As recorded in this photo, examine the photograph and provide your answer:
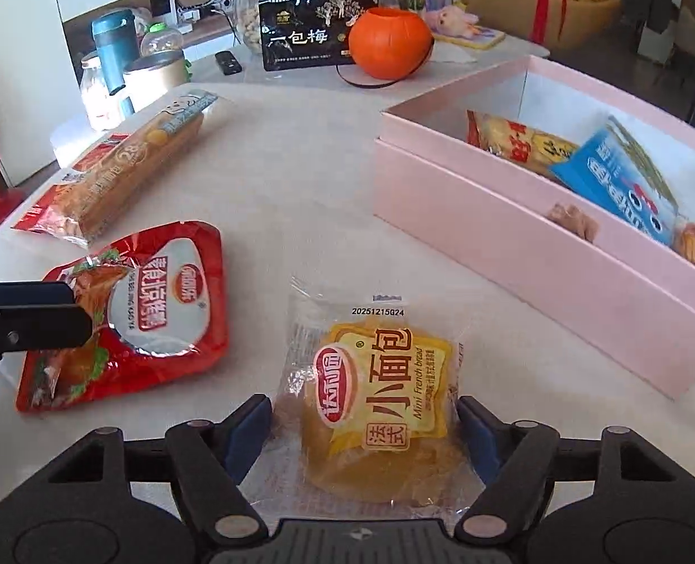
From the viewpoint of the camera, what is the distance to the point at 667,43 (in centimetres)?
242.3

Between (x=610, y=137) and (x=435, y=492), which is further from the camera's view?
(x=610, y=137)

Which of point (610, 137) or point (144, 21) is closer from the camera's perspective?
point (610, 137)

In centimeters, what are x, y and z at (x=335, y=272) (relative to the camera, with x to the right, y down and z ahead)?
(-0.6, -0.5, 21.7)

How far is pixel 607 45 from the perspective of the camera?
2737mm

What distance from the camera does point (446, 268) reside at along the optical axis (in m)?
0.217

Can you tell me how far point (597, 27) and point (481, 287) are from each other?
6.389 ft

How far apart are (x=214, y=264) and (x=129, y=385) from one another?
70mm

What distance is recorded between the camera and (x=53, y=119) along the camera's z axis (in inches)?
52.40

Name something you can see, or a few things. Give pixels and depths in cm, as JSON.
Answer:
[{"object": "black box", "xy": [311, 32], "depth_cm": 73.6}, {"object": "wrapper", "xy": [130, 173], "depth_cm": 25.6}, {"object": "open pink box", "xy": [525, 246], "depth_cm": 18.1}, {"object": "yellow-red packet", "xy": [519, 142], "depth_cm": 22.9}, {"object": "blue packet", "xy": [615, 184], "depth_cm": 20.4}, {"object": "orange pumpkin pot", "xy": [390, 46], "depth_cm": 64.1}]

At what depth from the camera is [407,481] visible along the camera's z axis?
112mm

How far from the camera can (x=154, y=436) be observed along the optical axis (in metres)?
0.155

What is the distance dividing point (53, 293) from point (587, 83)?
37.6cm

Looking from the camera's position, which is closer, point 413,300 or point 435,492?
point 435,492

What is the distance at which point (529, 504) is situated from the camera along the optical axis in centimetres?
5.7

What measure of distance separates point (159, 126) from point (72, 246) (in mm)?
109

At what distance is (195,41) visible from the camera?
5.433 feet

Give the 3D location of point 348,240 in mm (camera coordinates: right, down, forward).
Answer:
(0, -23, 234)
